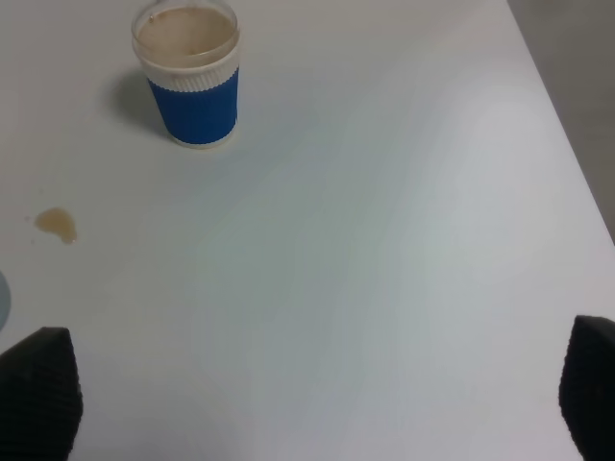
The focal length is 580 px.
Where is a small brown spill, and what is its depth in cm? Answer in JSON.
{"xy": [58, 224], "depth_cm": 41.0}
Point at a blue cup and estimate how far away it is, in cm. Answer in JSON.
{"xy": [189, 82], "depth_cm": 40.1}
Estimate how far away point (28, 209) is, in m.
0.418
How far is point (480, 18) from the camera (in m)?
0.582
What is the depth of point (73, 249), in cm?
39.8
